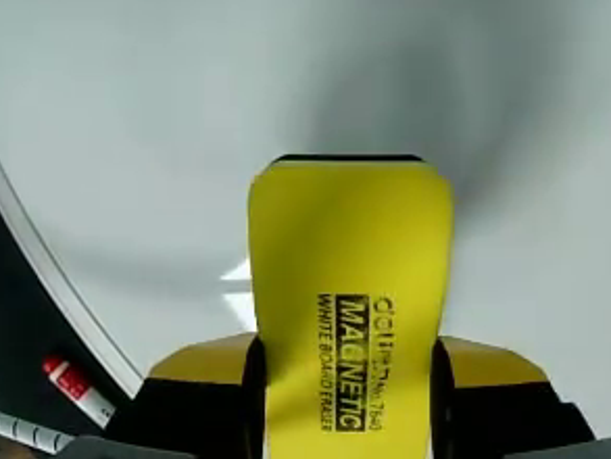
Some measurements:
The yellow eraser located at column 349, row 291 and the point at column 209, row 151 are 9.9 cm apart.
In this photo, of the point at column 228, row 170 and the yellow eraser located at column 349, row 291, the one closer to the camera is the yellow eraser located at column 349, row 291.
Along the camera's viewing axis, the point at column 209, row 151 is 17.1 cm out.
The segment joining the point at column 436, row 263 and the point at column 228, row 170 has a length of 10.4 cm.
